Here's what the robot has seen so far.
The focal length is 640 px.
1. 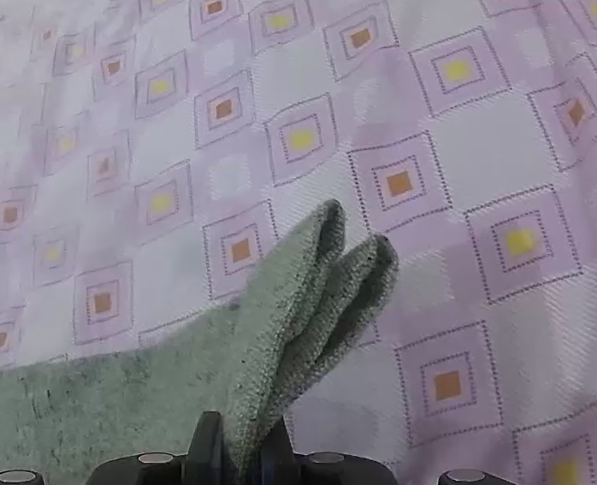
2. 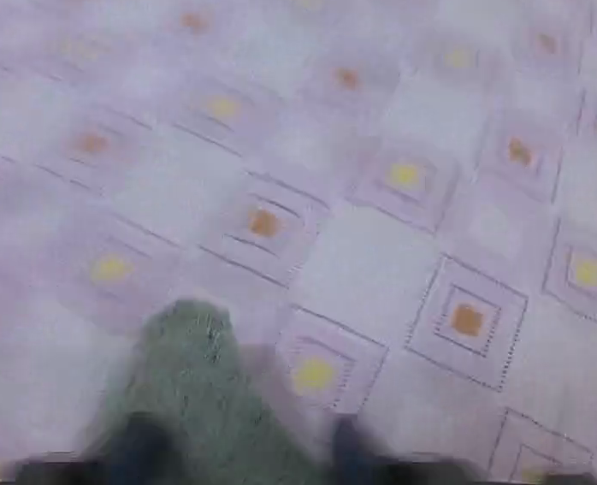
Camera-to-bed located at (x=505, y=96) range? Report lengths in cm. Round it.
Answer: 31
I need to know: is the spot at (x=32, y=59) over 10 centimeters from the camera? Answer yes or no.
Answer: yes
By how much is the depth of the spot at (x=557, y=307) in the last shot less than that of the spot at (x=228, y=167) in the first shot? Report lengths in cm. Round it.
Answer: 5
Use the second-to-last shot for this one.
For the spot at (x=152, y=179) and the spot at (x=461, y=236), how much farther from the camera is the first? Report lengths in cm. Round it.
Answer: 9
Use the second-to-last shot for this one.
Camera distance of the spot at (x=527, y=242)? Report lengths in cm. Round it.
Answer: 21
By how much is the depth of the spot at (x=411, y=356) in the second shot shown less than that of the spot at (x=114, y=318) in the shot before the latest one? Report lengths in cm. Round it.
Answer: 6
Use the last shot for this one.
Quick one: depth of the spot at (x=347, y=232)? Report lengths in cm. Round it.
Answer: 26
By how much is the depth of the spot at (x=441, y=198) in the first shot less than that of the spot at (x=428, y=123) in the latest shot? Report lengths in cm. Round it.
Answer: 6
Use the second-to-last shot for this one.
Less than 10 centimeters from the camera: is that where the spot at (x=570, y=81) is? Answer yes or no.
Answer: no
